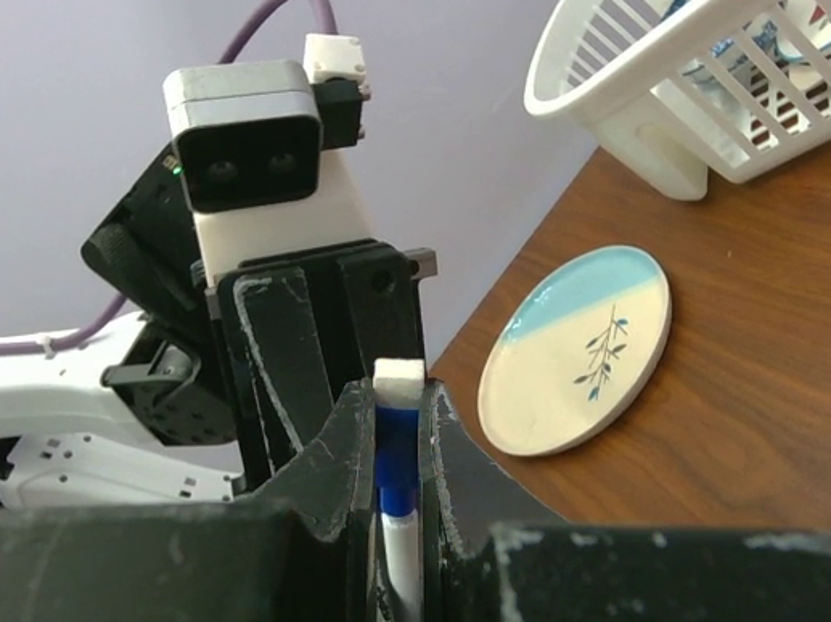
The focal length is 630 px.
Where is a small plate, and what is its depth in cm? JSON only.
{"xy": [579, 347], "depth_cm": 53.9}
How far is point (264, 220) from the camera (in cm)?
20.7
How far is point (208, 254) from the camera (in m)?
0.208
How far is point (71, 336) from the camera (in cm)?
37.1
